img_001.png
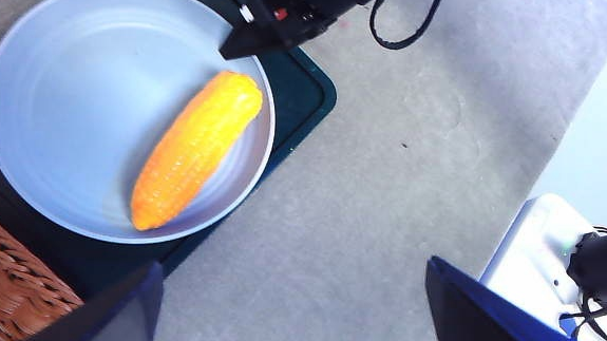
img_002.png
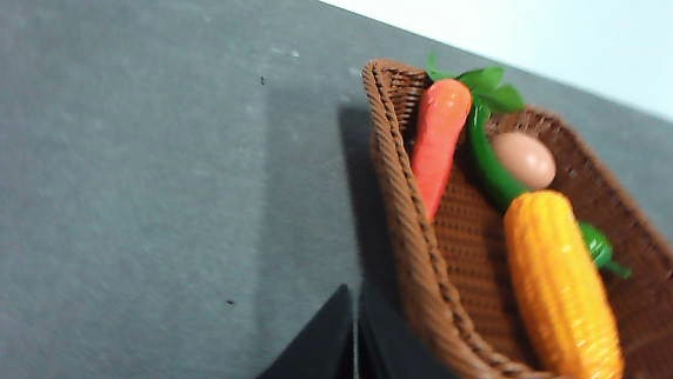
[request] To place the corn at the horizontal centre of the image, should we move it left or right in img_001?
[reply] right
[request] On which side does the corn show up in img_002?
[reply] right
